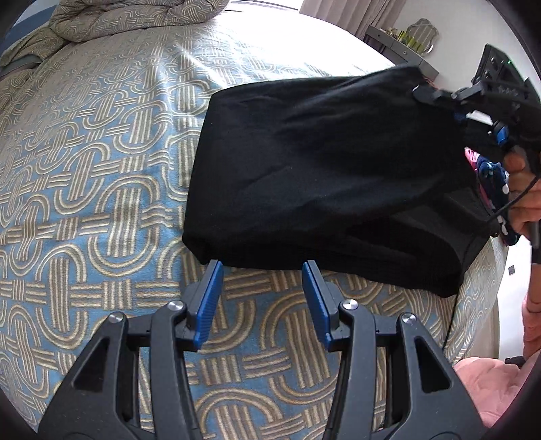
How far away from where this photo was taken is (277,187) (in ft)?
0.509

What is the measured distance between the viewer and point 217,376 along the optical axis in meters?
0.106

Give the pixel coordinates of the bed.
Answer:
[84,162]

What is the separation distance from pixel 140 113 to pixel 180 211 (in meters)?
0.150

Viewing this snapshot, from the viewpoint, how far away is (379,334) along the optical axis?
0.064m

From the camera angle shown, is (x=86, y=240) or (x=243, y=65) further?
(x=243, y=65)

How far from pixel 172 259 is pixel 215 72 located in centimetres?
29.1

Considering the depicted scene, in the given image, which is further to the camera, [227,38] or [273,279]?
[227,38]

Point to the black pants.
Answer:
(321,162)

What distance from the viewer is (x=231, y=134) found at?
18.6cm

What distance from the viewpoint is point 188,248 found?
14.2cm

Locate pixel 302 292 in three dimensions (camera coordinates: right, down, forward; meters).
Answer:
(0.030, 0.057, 0.147)

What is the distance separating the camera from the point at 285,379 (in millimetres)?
113

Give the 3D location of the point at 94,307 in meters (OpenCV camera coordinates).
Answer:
(-0.121, 0.067, 0.103)

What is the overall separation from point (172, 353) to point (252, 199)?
0.116m

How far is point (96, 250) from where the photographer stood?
0.400ft

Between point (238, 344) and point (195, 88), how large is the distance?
0.296 metres

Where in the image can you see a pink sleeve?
[490, 382]

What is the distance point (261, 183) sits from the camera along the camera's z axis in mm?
158

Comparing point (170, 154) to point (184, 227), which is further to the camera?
point (170, 154)
